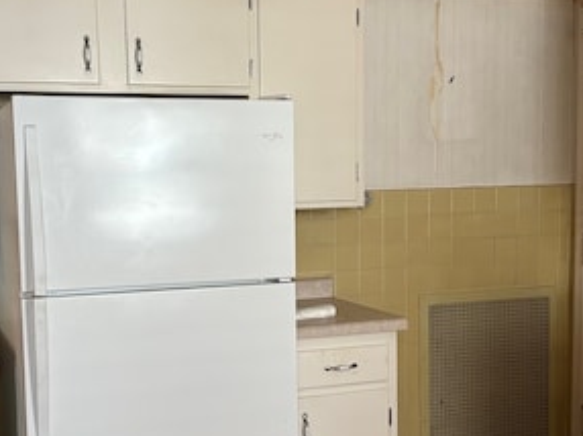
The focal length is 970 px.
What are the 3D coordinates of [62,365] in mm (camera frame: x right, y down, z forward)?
(-660, 426, 2763)

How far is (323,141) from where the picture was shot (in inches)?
143

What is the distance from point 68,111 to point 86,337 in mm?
648

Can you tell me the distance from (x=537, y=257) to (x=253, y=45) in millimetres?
1736

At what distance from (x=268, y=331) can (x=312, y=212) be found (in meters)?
1.04

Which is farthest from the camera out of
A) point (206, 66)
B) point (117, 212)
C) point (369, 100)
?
point (369, 100)

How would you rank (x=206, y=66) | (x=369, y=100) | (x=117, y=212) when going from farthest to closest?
1. (x=369, y=100)
2. (x=206, y=66)
3. (x=117, y=212)

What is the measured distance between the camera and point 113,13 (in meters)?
3.33

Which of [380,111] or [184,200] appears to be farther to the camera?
[380,111]

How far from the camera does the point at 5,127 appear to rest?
9.44 feet

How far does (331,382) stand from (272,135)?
91 centimetres

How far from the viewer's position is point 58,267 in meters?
2.74

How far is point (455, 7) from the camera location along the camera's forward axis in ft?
13.9

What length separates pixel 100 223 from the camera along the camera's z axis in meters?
2.79

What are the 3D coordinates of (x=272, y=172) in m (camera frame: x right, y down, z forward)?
(-0.06, -0.14, 3.02)

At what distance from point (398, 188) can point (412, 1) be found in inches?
31.0

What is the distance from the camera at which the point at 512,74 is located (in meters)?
4.35

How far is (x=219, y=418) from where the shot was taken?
297cm

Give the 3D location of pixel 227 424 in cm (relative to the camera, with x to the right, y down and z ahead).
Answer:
(-20, 64, 298)

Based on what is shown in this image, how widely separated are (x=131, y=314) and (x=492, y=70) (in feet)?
7.25

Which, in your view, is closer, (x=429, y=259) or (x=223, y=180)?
(x=223, y=180)

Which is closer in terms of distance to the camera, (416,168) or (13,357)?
(13,357)

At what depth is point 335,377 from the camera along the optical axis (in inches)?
132
